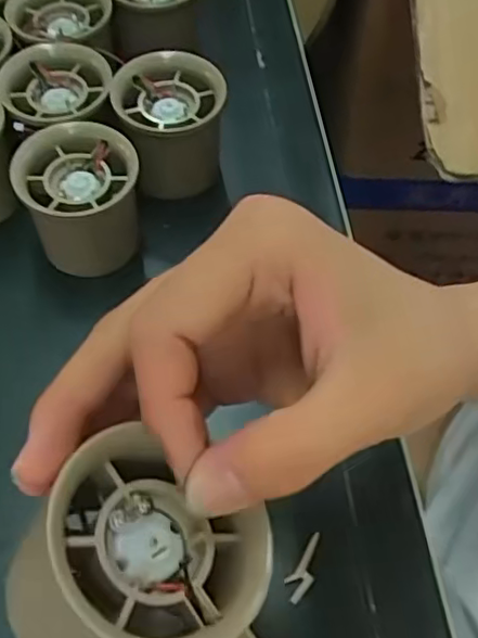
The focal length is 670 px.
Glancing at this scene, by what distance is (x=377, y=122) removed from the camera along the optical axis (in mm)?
462

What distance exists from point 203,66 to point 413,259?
12.58 inches

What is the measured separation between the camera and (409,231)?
1.874ft

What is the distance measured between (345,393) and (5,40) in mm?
300

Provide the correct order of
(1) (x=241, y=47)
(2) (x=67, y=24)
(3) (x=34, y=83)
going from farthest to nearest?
(1) (x=241, y=47) → (2) (x=67, y=24) → (3) (x=34, y=83)

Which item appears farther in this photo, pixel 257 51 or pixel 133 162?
pixel 257 51

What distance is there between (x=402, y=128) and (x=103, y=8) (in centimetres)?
21.5

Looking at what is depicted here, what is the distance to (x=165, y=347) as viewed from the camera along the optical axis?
0.519 feet

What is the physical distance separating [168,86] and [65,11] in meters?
0.087

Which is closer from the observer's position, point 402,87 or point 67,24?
point 67,24

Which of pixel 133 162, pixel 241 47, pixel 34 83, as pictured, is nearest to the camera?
pixel 133 162

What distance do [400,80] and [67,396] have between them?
13.71 inches

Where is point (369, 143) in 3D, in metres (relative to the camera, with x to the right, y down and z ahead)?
(0.092, -0.124, 0.479)

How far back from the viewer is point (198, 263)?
0.161m

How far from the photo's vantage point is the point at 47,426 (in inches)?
6.58

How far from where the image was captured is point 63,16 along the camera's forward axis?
37.9cm

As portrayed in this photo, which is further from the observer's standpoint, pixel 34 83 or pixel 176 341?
pixel 34 83

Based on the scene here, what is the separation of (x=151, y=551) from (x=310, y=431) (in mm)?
50

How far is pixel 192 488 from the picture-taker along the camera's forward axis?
6.21 inches

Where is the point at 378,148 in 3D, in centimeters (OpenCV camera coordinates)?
(10.0, -12.2, 48.3)

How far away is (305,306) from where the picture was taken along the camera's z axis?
16.8cm

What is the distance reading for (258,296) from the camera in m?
0.167

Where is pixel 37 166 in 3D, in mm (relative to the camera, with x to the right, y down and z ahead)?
(-95, -71, 313)
